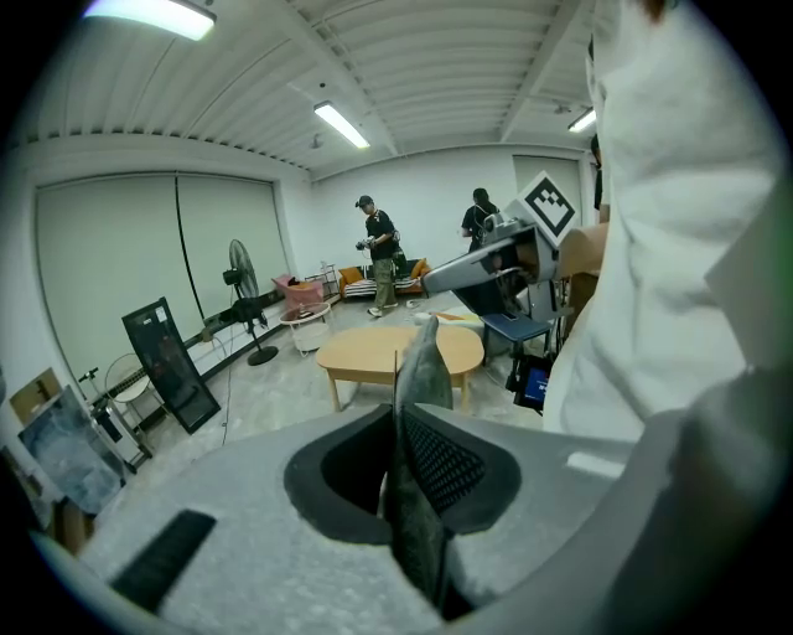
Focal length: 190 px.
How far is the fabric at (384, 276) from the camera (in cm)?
299.4
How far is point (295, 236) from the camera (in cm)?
324.5
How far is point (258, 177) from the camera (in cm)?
239.2
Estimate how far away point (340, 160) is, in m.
3.197
